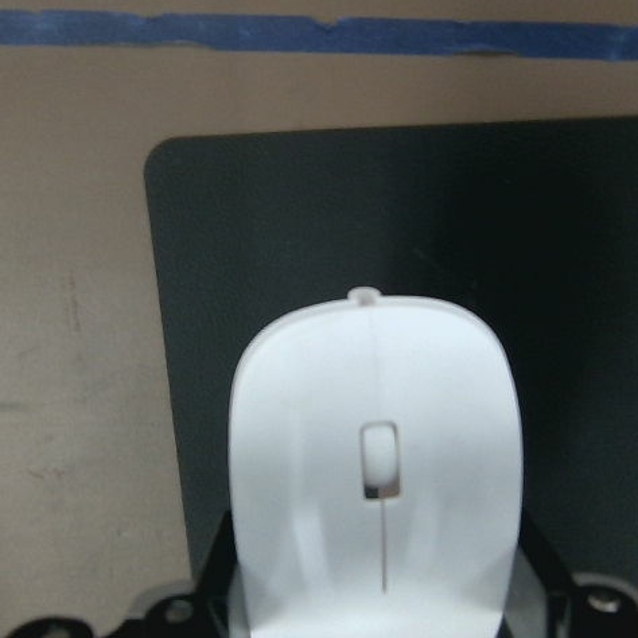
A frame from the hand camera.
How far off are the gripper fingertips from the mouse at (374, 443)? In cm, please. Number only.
4.5

